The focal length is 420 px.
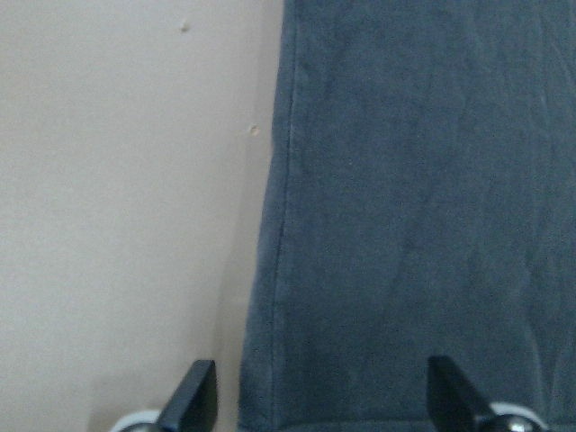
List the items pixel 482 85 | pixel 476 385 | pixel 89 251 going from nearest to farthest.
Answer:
1. pixel 89 251
2. pixel 476 385
3. pixel 482 85

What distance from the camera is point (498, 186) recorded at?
188 millimetres

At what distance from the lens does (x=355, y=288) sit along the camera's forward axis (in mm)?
157

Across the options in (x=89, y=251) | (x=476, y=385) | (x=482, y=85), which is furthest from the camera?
(x=482, y=85)

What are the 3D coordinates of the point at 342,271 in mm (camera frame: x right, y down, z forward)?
(20, 20, 157)

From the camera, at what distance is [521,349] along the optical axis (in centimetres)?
17.3

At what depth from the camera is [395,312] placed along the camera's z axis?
0.523ft

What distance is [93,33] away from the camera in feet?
0.491

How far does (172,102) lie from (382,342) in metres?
0.118

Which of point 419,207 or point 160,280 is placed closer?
point 160,280

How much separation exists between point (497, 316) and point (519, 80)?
0.379 feet

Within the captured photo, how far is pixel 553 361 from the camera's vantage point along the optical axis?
176mm

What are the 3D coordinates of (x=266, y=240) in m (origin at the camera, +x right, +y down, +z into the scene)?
(-0.008, 0.008, 0.153)

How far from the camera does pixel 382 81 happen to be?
18.0cm

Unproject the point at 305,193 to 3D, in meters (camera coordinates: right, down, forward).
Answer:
(0.007, -0.009, 0.160)

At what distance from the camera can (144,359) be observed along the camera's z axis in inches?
5.30

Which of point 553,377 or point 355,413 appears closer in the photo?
point 355,413

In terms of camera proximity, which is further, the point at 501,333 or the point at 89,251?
the point at 501,333

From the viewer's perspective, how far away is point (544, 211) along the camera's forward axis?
19.1cm

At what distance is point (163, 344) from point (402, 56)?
6.06 inches

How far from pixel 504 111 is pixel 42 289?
0.205 m

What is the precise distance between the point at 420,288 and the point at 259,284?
0.064 meters

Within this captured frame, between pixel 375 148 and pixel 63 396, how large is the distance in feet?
0.464
